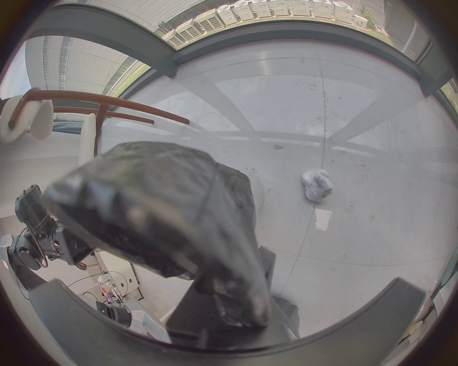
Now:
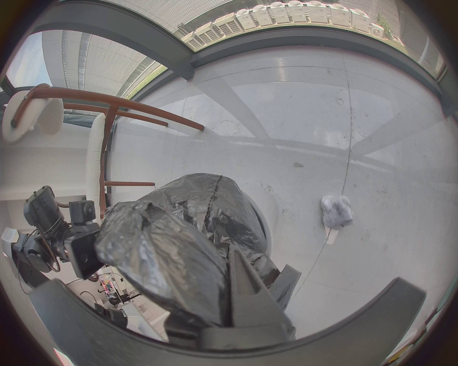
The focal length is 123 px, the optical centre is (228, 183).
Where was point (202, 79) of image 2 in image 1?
[185, 76]
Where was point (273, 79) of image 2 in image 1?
[251, 72]
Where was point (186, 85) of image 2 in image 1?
[170, 82]
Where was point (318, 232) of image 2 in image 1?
[303, 207]
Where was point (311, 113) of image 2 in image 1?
[286, 100]
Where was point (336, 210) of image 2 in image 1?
[316, 182]
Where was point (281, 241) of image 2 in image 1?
[270, 219]
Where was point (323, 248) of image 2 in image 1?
[310, 222]
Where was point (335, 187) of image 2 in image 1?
[314, 164]
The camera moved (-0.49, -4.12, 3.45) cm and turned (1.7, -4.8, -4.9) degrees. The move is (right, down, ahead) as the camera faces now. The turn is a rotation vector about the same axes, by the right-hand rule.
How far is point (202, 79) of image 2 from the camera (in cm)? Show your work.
In image 1: (185, 76)
Lens distortion: too large to triangulate
Depth ≈ 56.6 cm
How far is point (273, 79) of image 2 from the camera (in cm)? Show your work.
In image 1: (251, 72)
Lens distortion: too large to triangulate
Depth ≈ 38.2 cm
